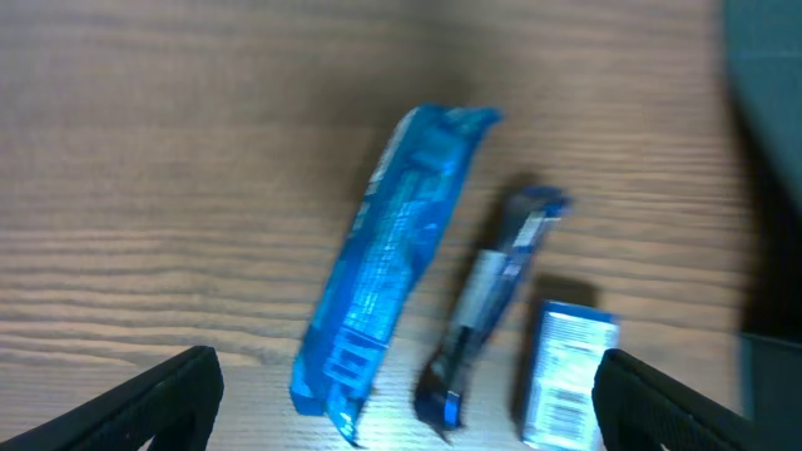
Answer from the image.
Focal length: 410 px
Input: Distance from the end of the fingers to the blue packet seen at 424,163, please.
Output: approximately 5 inches
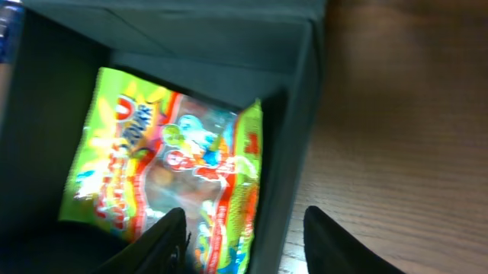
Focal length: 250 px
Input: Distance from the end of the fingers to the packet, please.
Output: approximately 5 inches
